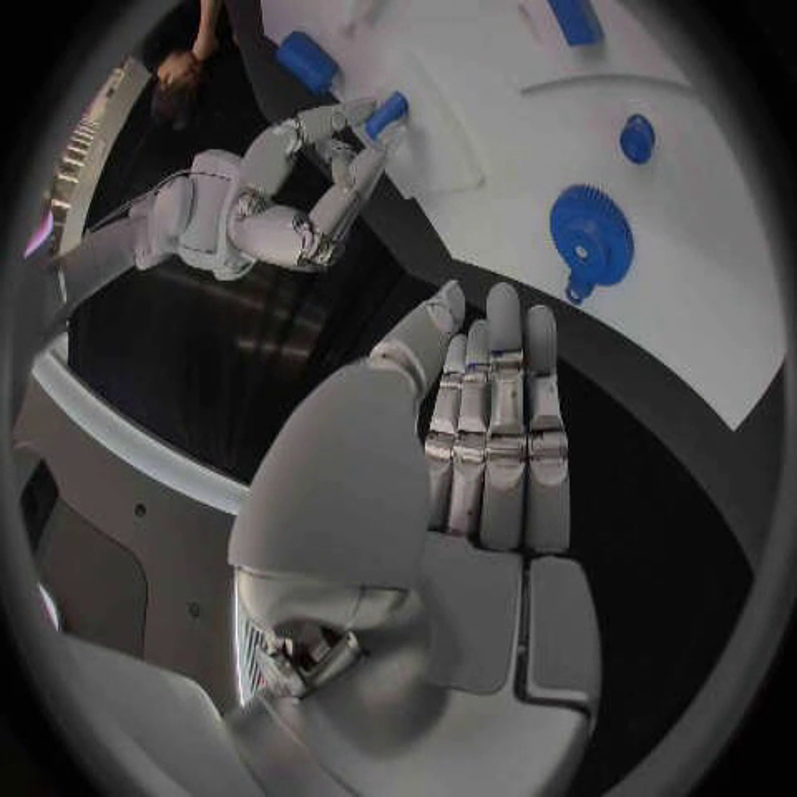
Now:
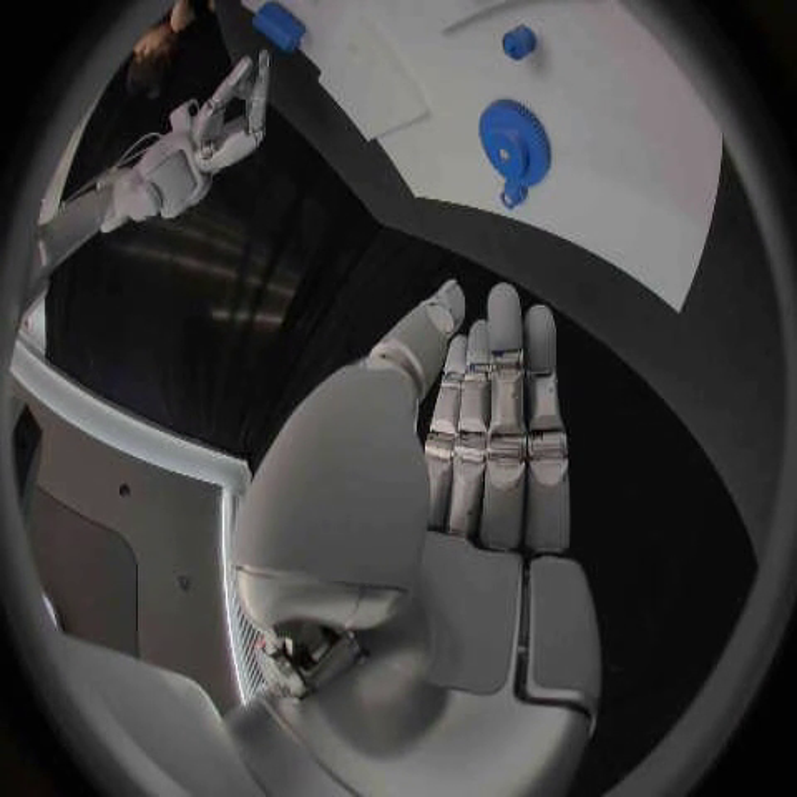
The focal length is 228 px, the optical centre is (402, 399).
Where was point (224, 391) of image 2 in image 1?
[246, 419]
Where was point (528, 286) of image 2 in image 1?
[572, 366]
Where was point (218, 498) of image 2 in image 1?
[231, 526]
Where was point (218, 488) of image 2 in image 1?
[232, 517]
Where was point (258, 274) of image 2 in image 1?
[285, 309]
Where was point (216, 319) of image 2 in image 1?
[242, 349]
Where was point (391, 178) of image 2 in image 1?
[428, 235]
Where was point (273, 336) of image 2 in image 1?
[298, 368]
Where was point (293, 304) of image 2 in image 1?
[319, 339]
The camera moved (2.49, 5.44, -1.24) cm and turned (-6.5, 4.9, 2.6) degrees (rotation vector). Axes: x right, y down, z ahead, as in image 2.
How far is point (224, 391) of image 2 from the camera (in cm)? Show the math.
Same point in image 1: (246, 419)
Lens distortion: too large to triangulate
Estimated depth ≈ 110.4 cm
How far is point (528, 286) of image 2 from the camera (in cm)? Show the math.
Same point in image 1: (572, 366)
Lens distortion: too large to triangulate
Estimated depth ≈ 28.0 cm
